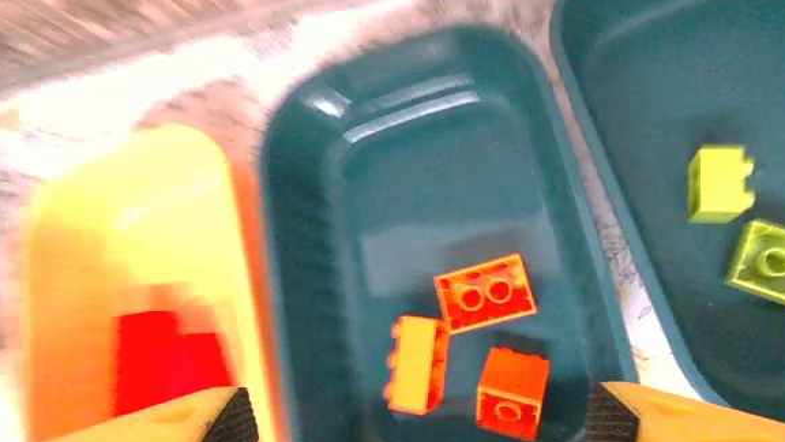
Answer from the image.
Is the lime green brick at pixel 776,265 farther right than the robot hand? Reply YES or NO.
YES
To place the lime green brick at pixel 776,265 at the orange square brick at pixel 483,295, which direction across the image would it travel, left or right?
left
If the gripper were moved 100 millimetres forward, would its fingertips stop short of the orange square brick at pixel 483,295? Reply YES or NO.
YES
